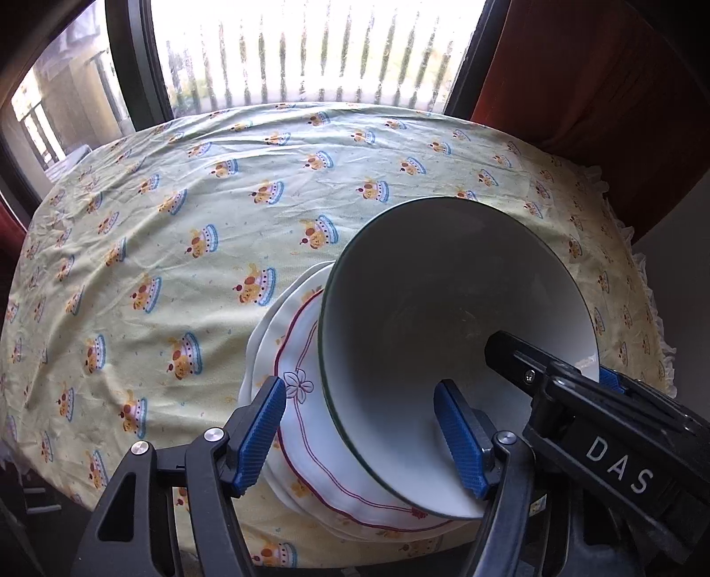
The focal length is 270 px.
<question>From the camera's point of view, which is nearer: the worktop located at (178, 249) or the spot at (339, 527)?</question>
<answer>spot at (339, 527)</answer>
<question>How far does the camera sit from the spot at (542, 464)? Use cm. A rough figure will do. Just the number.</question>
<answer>6</answer>
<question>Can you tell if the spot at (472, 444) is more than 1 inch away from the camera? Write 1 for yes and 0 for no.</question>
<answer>1</answer>
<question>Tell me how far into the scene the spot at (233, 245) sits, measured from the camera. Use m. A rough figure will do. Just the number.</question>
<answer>0.23</answer>
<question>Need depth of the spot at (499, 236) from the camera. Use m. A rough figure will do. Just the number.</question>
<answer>0.11</answer>
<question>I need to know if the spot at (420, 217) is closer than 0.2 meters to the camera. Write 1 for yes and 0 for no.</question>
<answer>1</answer>
